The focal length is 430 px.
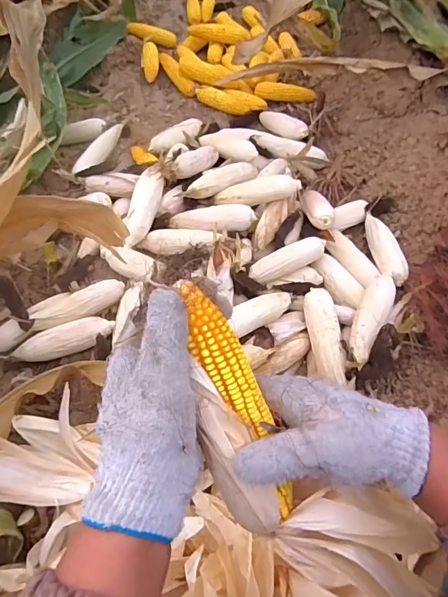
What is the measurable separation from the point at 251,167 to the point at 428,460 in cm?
90.5

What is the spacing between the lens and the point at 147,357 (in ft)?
0.896

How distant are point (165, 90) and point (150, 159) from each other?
0.422 meters

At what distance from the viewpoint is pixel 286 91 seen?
4.440ft

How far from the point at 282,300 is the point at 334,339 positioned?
0.421 feet

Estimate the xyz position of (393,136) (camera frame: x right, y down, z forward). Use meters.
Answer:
(0.453, -0.432, 1.163)

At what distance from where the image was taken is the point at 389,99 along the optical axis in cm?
121.2

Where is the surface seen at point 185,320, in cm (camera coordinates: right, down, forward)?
(-2.5, 1.4, 27.9)

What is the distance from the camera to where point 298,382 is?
329 millimetres

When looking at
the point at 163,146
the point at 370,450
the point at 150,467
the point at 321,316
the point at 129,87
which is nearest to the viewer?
the point at 150,467

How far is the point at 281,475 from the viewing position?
0.283 meters

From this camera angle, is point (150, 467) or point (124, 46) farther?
point (124, 46)

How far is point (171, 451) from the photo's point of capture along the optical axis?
0.267 m

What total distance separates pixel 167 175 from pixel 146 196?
90 mm

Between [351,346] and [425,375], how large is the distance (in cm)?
16.1

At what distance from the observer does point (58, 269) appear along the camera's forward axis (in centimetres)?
97.7

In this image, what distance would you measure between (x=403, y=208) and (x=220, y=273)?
497 mm

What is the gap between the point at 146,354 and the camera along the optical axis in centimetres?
27.3

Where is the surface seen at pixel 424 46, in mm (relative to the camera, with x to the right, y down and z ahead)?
(531, -669, 1154)

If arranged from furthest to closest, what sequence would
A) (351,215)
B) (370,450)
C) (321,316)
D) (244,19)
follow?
(244,19), (351,215), (321,316), (370,450)

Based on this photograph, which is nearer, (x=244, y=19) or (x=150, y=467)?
(x=150, y=467)

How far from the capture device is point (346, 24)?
57.85 inches

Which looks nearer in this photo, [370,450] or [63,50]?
[370,450]
